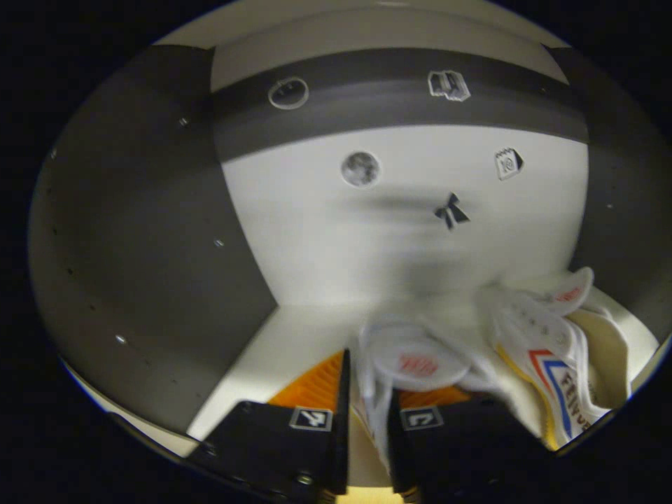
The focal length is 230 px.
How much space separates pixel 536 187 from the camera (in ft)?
0.570

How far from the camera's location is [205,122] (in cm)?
17.7

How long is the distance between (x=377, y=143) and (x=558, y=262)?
0.332 meters

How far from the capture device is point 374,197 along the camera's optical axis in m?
0.217

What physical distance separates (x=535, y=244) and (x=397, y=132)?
24.3 centimetres

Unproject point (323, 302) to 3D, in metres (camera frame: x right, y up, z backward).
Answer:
(-0.018, -0.079, -0.303)

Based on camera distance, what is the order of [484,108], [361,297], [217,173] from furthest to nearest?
[361,297]
[217,173]
[484,108]

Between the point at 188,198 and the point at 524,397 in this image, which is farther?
the point at 188,198

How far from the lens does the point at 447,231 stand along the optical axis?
22.4 cm

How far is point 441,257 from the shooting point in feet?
0.796

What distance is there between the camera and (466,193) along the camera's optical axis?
19.8 centimetres

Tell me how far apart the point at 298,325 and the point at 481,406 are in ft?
0.780

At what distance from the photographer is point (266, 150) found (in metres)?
0.203

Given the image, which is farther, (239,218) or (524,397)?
(239,218)

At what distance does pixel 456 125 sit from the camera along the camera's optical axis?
16.3cm

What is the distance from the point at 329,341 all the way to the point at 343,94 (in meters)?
0.286

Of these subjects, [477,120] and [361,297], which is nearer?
[477,120]

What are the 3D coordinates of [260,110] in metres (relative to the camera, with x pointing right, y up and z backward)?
(-0.085, 0.165, -0.179)

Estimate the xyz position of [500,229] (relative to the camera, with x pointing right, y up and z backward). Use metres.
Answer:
(0.193, 0.031, -0.211)

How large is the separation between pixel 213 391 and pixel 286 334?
12.2 cm

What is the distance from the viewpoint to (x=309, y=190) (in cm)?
22.2

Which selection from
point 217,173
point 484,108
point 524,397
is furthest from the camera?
point 217,173

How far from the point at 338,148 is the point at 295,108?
6.8 centimetres
